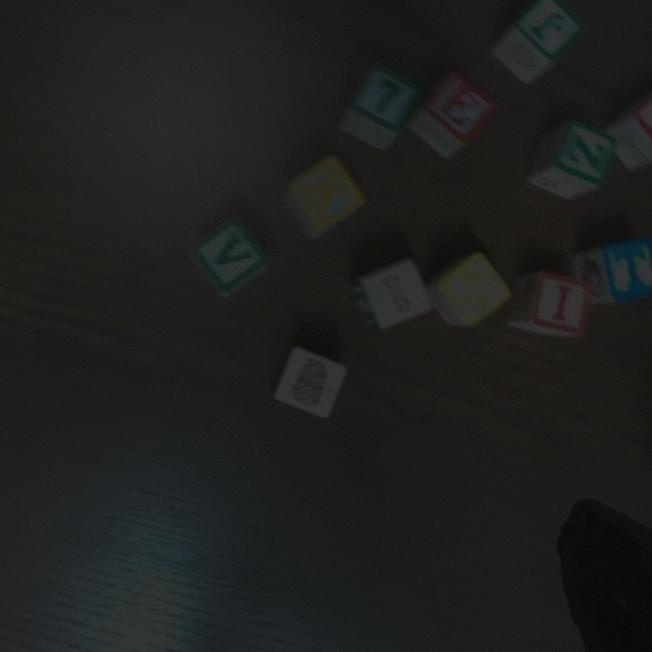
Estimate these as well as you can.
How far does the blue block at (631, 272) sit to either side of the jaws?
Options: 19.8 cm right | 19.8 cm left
19.8 cm right

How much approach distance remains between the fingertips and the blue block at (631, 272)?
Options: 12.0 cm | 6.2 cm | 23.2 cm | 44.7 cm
23.2 cm

